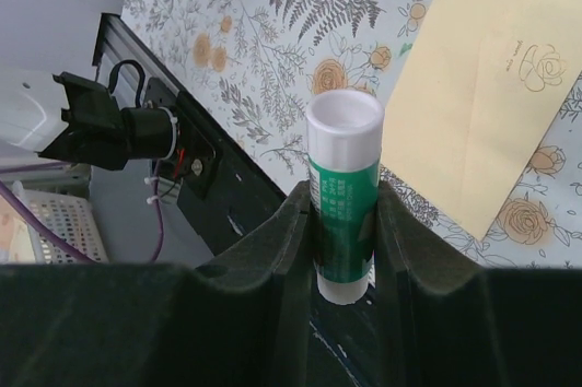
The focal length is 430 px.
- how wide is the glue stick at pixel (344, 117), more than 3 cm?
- No
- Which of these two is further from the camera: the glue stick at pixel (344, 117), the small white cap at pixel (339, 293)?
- The small white cap
